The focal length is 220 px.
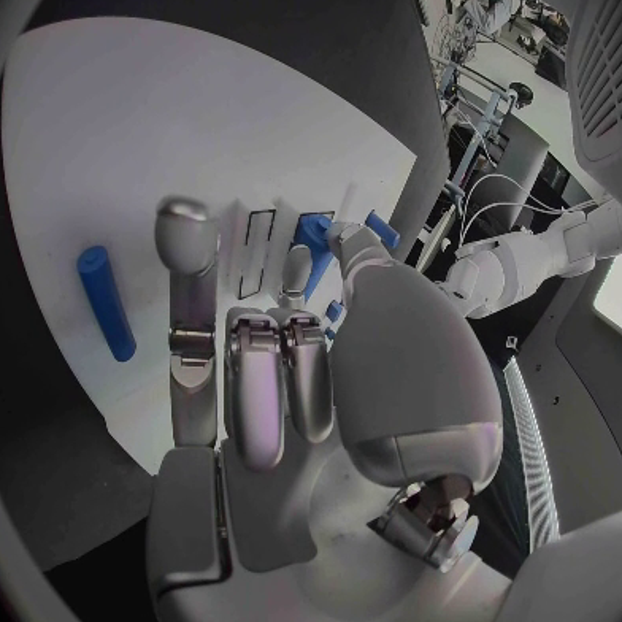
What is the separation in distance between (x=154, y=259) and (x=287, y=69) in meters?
0.104

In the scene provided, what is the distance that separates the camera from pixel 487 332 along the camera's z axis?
243.0cm

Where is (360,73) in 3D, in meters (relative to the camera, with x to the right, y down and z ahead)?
(0.035, -0.143, 0.118)

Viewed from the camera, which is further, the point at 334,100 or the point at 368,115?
the point at 368,115

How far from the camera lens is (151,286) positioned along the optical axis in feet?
0.316

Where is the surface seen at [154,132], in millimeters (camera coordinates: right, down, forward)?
(-64, -55, 61)

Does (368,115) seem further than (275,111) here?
Yes

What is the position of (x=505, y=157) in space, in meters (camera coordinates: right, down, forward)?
(1.226, -0.756, 0.850)

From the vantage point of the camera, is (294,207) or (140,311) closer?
(140,311)

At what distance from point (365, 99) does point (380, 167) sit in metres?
0.077

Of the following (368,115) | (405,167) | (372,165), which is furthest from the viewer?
(405,167)

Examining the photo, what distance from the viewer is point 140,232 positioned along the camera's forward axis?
78 mm

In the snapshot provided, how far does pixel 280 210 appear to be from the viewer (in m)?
0.134

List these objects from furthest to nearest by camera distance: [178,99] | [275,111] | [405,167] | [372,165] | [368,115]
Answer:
[405,167] → [372,165] → [368,115] → [275,111] → [178,99]

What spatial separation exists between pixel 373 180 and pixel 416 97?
0.111m

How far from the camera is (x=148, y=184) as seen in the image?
0.070 m

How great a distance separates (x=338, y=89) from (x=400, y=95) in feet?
0.344

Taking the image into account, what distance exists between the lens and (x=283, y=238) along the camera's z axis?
147 mm

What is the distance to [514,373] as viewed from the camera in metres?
2.073

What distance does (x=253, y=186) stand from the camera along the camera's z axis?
11.3cm

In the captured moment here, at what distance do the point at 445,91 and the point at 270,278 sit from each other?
5.126 feet

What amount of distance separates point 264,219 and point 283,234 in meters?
0.019

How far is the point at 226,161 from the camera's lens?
0.092m
